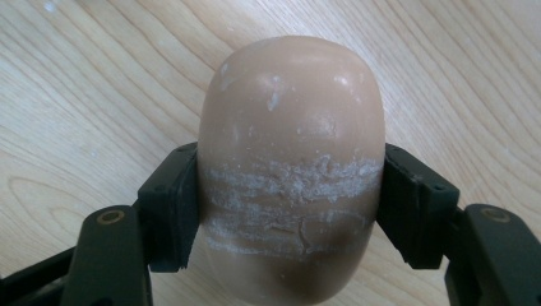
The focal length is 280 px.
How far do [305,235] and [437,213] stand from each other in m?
0.033

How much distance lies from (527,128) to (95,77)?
191 mm

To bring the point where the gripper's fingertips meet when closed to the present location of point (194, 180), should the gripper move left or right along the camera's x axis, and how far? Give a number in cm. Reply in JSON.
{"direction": "left", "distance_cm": 3.0}

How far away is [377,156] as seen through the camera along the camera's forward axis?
0.242 feet

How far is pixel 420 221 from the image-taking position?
0.229ft

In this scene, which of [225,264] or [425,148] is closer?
[225,264]

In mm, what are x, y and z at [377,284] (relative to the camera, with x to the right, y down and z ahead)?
(58, 71, 149)

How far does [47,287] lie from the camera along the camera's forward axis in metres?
0.055

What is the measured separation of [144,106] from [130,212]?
6.6cm

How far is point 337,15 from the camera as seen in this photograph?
0.365ft

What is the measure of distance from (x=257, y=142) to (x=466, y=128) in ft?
0.354

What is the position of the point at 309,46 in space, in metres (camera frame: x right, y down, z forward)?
(0.010, -0.026, 0.069)

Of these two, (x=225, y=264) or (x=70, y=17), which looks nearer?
(x=225, y=264)

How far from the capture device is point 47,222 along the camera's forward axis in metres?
0.132

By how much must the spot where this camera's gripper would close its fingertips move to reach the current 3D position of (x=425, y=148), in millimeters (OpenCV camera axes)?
(62, -8, 14)

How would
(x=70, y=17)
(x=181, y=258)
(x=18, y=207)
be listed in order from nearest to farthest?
1. (x=181, y=258)
2. (x=70, y=17)
3. (x=18, y=207)

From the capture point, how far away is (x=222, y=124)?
7.0 cm

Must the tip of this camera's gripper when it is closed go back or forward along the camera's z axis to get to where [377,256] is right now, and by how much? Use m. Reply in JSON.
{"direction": "forward", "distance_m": 0.031}

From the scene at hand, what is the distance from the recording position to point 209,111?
0.239 feet

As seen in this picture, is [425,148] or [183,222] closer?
[183,222]

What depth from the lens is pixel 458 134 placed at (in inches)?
4.91

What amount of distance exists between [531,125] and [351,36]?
0.302 feet

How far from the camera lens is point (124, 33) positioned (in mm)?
111

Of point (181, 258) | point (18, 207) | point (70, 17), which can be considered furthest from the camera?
point (18, 207)

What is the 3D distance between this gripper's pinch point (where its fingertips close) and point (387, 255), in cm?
7.6

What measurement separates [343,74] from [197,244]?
0.341 feet

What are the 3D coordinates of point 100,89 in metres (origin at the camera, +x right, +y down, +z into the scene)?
(-0.072, -0.027, 0.116)
